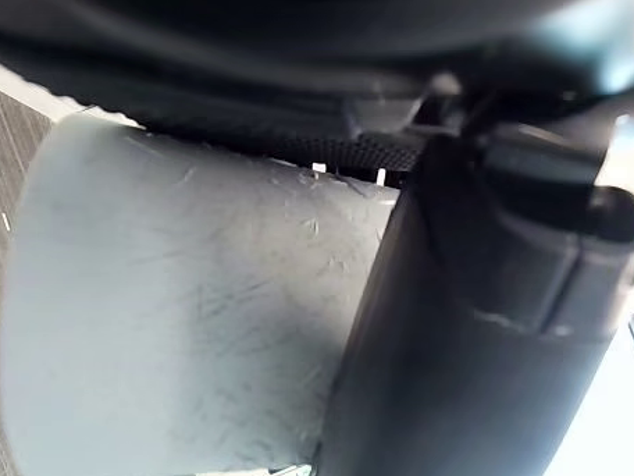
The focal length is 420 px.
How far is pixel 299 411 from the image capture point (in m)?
0.078

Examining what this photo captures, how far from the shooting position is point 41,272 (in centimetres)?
7.5

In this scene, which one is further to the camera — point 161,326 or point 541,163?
point 161,326

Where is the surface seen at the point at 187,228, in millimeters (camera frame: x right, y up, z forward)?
(-23, 1, 79)

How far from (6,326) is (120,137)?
3.7cm

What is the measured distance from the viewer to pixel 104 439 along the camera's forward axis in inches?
3.02

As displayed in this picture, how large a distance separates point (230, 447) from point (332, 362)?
2.4 centimetres

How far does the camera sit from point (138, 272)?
7.6 centimetres

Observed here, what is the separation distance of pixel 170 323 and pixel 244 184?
2.9cm

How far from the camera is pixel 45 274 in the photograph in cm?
7.5

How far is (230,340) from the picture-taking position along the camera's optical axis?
77mm

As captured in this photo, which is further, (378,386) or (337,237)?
(337,237)

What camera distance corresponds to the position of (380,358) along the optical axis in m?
0.061

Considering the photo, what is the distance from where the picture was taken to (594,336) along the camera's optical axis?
5.1 cm

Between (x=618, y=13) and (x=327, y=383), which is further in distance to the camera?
(x=327, y=383)

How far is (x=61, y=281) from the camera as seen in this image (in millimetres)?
75

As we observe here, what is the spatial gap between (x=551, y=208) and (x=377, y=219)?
40mm

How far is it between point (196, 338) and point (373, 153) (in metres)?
0.046

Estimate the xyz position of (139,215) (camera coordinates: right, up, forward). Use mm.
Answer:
(-31, 4, 78)

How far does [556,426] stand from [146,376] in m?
0.067

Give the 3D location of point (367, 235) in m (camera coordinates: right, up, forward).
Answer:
(0.010, 0.000, 0.085)
